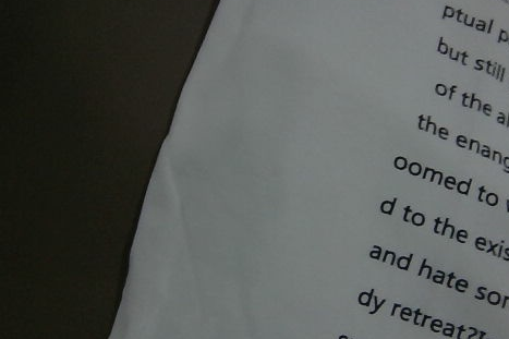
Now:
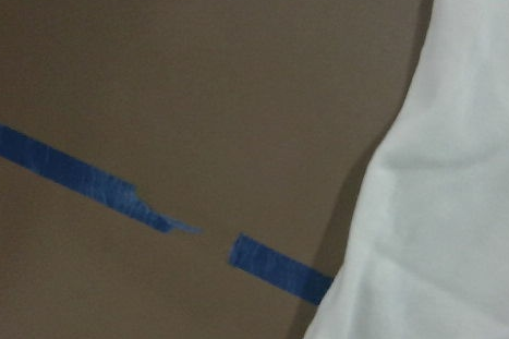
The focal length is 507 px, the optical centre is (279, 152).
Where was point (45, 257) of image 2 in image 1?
out of view
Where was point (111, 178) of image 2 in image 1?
out of view
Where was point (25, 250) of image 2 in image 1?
out of view
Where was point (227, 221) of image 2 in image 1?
out of view
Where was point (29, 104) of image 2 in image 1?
out of view
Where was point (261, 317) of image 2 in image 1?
out of view
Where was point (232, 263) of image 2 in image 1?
out of view
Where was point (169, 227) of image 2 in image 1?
out of view
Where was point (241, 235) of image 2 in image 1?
out of view
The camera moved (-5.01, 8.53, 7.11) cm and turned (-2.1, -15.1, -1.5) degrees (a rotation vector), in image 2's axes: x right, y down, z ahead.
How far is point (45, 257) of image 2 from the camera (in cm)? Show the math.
In image 1: out of view, so can't triangulate
Estimated depth ≈ 16.9 cm
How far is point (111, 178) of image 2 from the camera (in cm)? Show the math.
In image 1: out of view, so can't triangulate
Estimated depth ≈ 16.9 cm
